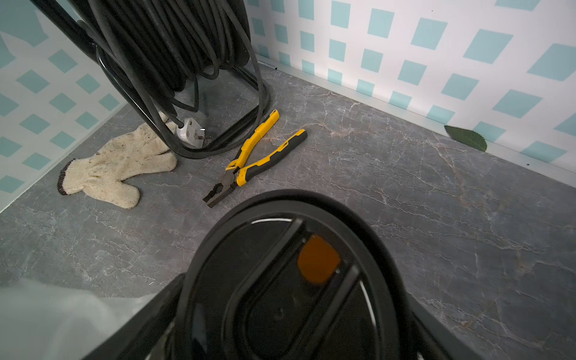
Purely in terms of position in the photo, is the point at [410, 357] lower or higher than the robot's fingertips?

lower

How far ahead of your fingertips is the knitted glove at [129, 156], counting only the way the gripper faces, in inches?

about 10.4 inches

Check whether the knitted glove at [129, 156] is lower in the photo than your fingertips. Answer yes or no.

no

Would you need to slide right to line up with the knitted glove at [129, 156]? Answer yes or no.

no

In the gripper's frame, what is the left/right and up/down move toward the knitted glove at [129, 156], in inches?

10.8 inches to the left; 1.7 inches down

